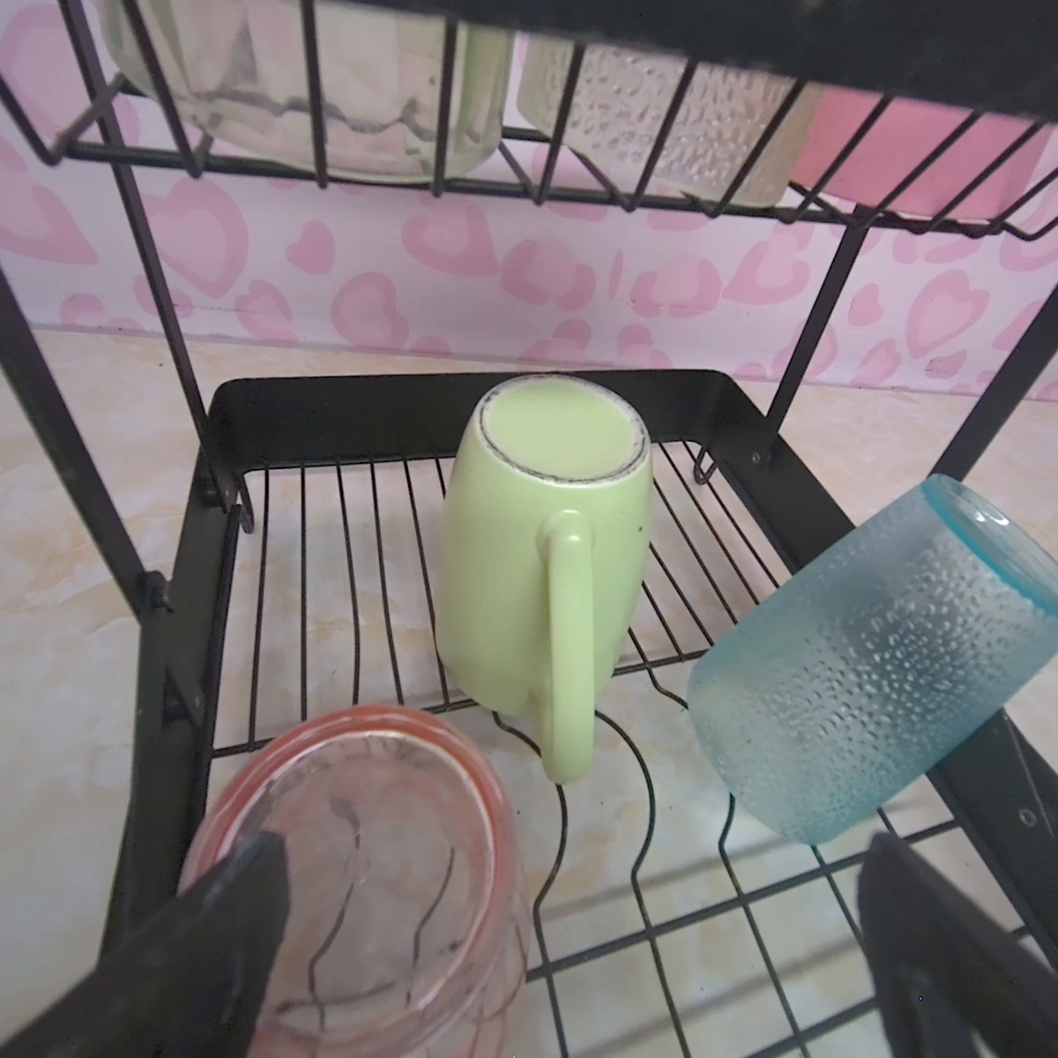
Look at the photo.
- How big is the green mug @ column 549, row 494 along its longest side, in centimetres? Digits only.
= 12
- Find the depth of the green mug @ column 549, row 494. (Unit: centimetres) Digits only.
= 17
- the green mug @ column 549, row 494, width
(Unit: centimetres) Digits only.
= 7
